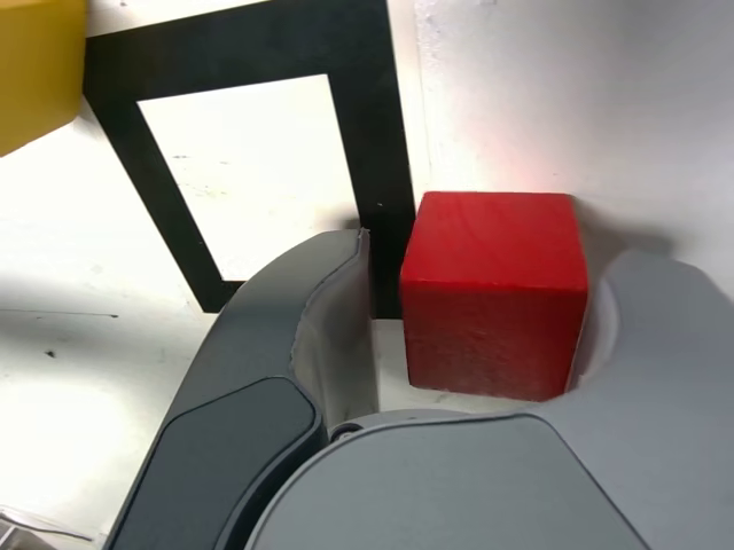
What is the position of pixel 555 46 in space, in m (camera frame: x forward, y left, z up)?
(0.099, -0.043, 0.051)

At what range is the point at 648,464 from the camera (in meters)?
0.054

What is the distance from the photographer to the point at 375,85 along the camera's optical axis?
0.375 feet

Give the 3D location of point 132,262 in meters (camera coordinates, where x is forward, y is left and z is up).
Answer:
(0.183, 0.095, 0.005)

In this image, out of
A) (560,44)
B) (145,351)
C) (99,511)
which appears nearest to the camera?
(560,44)

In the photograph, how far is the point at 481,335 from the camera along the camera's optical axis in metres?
0.104

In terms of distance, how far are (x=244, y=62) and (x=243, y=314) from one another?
0.234 feet

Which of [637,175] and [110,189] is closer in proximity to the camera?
[637,175]

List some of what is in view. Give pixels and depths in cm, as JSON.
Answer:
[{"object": "small solid red cube", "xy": [496, 292], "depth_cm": 9.5}]

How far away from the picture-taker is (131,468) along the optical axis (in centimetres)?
33.9

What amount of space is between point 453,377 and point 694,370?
5.7 cm

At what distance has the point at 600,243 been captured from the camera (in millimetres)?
127

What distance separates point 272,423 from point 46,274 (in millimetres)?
189

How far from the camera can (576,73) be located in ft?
0.334

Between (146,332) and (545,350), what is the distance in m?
0.184

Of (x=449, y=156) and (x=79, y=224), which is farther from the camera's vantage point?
(x=79, y=224)

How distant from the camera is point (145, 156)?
0.146m

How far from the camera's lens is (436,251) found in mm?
106
